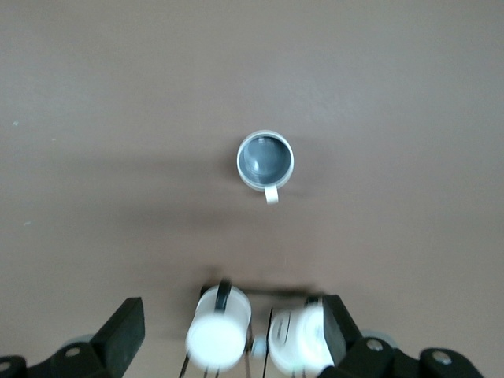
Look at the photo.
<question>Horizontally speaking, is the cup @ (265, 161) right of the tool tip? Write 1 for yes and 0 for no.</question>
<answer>1</answer>
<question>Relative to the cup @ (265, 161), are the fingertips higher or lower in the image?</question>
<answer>lower</answer>
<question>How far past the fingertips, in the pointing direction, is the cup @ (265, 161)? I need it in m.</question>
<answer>0.37 metres</answer>
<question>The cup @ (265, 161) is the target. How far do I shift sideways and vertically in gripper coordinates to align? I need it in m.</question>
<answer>right: 0.03 metres and up: 0.07 metres</answer>
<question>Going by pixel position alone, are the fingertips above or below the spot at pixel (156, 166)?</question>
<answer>below</answer>
